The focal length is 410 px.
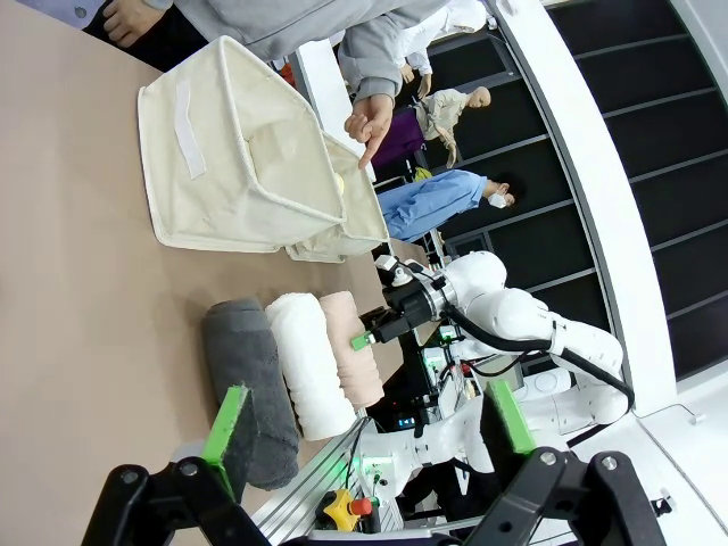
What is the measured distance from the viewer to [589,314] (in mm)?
4183

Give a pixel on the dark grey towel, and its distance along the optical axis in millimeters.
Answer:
(243, 364), 404 millimeters

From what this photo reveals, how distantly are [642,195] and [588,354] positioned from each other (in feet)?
13.44

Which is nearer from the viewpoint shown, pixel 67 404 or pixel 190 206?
pixel 67 404

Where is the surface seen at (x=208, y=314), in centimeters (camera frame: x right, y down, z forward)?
(-16.9, 3.8, 42.7)

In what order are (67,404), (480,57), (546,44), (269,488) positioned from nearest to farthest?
(67,404)
(269,488)
(546,44)
(480,57)

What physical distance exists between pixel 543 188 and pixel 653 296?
68.30 inches

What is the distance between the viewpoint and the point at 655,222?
364.8cm

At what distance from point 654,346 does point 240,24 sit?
4.70 m

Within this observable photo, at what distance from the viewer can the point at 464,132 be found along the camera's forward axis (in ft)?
14.65

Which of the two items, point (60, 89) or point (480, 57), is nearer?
point (60, 89)

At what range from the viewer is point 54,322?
0.863 feet

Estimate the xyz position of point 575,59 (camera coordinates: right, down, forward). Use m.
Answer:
(2.409, -2.503, 3.803)

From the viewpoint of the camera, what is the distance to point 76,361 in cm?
27.5

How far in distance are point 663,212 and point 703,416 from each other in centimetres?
224.3

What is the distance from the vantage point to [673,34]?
130.03 inches

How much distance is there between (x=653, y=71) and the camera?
347.6 centimetres

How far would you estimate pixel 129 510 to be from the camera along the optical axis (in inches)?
3.25
